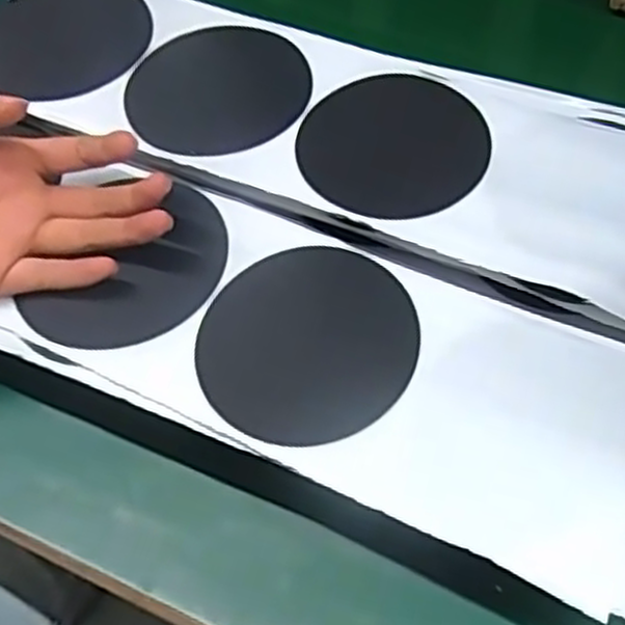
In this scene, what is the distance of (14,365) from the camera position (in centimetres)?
41.7

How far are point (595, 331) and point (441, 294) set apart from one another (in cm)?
7.2

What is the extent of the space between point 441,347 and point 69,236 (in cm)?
17.8

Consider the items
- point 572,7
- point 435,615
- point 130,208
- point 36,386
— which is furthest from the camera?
point 572,7

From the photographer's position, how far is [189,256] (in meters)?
0.375

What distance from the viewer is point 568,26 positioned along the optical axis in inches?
22.26

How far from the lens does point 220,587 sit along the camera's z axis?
1.158ft

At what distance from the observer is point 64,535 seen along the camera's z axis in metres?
0.374

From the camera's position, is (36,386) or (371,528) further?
(36,386)

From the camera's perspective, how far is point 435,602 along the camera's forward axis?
1.089ft

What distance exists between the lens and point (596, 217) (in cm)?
33.6

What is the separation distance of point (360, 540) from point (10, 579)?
0.249 m

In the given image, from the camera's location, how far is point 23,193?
0.376m

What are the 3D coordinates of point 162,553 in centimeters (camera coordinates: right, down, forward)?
(-6.2, 10.3, 36.4)

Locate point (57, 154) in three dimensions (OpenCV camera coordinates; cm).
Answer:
(-11.9, -7.7, 38.4)

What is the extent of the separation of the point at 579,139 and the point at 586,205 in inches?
1.79

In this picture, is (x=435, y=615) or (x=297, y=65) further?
(x=297, y=65)

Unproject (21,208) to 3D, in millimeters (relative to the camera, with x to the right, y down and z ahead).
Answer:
(-130, -49, 375)

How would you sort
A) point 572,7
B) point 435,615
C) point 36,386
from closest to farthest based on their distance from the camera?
point 435,615 < point 36,386 < point 572,7

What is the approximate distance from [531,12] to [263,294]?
0.374 m

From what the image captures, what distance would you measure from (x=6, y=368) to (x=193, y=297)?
4.55 inches

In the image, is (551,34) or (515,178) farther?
(551,34)

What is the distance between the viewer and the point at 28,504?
38.3cm
